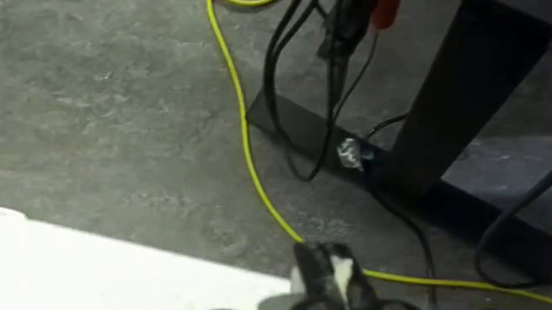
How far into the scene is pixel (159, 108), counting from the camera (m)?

about 1.265 m

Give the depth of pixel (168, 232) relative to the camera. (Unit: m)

about 1.185 m

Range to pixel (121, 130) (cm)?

about 125.7 cm

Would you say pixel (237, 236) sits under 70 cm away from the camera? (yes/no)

no

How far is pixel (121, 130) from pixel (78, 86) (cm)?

about 14.3 cm

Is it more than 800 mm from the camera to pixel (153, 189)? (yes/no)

yes

